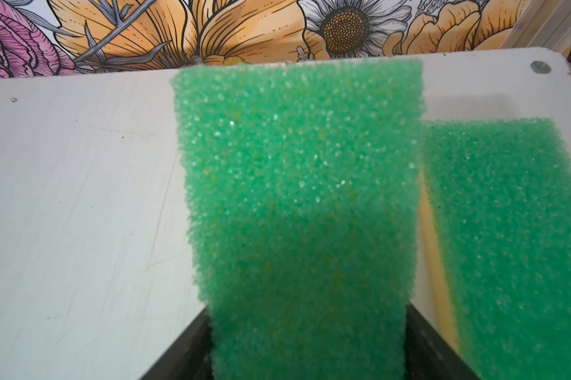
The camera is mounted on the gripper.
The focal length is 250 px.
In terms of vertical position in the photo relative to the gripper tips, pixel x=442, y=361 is further down.
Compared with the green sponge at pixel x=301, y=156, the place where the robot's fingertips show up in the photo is lower.
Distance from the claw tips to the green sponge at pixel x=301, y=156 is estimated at 61 mm.
